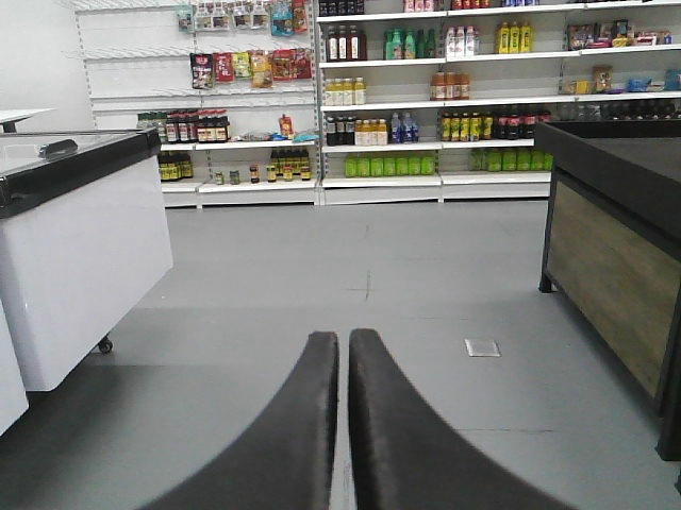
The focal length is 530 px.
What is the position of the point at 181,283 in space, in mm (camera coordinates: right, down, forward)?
(-785, 230, 2652)

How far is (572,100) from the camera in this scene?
3.740 meters

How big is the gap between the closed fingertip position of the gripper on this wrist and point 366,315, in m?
2.124

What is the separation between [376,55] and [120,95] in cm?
201.0

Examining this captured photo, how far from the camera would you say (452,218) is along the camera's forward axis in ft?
11.478

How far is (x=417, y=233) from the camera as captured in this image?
3222 millimetres

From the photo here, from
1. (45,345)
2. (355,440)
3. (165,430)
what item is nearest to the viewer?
(355,440)

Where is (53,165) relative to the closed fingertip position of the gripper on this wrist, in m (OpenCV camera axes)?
(-0.663, -0.200, 1.122)

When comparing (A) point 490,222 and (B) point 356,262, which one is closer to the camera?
(B) point 356,262

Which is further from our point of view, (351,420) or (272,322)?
(272,322)

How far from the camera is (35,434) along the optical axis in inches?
62.46

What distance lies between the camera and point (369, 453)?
77mm

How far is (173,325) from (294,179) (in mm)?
2037

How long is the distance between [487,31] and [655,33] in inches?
44.52

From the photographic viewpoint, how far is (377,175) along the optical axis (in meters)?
4.029

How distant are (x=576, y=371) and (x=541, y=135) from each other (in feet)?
3.012

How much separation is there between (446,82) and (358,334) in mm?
3950

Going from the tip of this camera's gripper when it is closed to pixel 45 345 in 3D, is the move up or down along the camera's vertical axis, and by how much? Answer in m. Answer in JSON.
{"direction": "down", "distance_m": 0.218}

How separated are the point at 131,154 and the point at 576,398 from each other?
1.562 m

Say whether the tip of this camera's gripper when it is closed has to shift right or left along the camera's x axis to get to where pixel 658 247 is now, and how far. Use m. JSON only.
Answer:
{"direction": "right", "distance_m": 0.807}

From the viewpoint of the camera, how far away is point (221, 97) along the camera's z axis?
4091mm

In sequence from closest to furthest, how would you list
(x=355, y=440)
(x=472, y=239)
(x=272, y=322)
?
(x=355, y=440) < (x=272, y=322) < (x=472, y=239)

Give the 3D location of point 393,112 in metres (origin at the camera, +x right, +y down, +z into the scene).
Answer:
(0.418, -0.949, 3.970)

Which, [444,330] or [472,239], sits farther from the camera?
[472,239]

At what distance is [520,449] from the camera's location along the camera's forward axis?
4.687ft

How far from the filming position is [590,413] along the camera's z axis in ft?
5.104

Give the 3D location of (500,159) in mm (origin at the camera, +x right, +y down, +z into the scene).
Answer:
(1226, -586, 3967)
